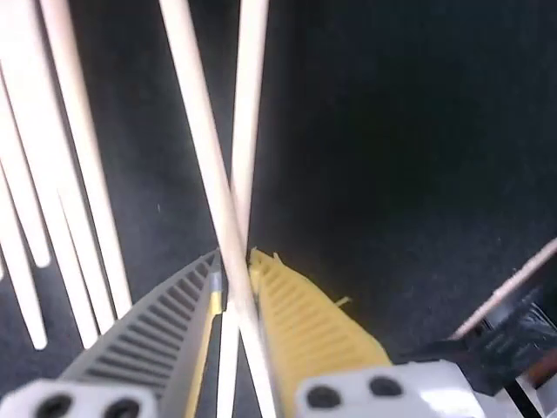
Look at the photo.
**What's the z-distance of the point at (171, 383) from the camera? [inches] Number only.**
3.1

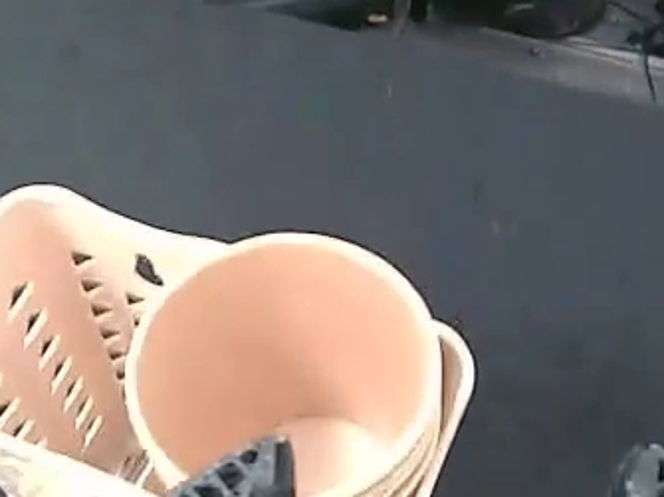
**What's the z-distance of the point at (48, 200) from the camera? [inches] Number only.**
11.2

